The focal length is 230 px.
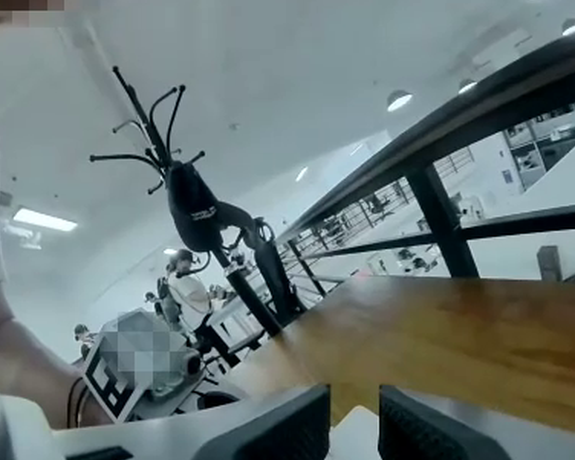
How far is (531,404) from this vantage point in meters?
0.085

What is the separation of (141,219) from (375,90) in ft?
16.496

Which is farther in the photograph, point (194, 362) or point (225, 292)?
point (225, 292)

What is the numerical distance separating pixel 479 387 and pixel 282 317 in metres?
1.263

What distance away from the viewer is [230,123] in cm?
389.5

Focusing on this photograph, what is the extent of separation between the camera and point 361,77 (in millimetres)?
4057

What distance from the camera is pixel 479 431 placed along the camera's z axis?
0.123 ft

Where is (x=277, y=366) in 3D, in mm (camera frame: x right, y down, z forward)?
(-35, 302, 473)

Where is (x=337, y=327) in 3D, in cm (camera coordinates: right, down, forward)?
(10.3, 21.3, 46.7)

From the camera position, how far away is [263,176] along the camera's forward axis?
4.575m

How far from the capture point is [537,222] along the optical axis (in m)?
0.231

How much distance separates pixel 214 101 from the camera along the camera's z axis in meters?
3.543

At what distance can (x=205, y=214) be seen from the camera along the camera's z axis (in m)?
0.679

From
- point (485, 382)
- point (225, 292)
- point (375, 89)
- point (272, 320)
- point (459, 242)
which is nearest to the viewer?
point (485, 382)

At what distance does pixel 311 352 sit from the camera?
437 millimetres

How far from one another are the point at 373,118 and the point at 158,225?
475.8 cm

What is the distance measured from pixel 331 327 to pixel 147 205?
4432 mm

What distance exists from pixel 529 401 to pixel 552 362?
4.8cm

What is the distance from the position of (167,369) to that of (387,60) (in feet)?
18.055

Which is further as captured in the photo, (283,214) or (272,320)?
(283,214)

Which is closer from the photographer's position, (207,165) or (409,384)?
(409,384)

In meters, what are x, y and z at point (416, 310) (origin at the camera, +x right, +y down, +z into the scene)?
(0.216, 0.135, 0.332)

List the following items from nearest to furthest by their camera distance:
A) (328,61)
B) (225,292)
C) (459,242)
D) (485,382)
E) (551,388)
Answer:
(551,388) → (485,382) → (459,242) → (225,292) → (328,61)
